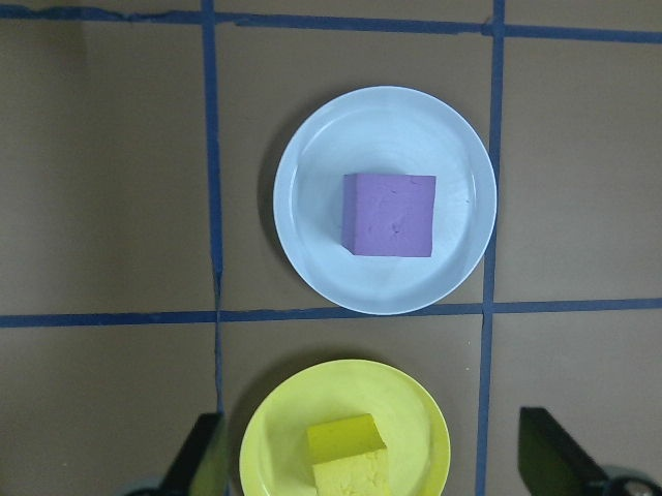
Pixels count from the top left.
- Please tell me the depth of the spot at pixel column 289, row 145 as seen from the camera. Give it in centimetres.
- 39.6 cm.
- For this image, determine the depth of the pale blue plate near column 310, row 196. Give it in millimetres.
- 408 mm.
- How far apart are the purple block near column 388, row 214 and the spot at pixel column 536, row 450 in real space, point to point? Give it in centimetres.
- 24.1 cm.
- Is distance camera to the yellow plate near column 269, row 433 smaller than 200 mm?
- No.
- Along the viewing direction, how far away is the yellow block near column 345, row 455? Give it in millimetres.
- 394 mm.
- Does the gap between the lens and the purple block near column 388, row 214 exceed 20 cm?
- Yes.
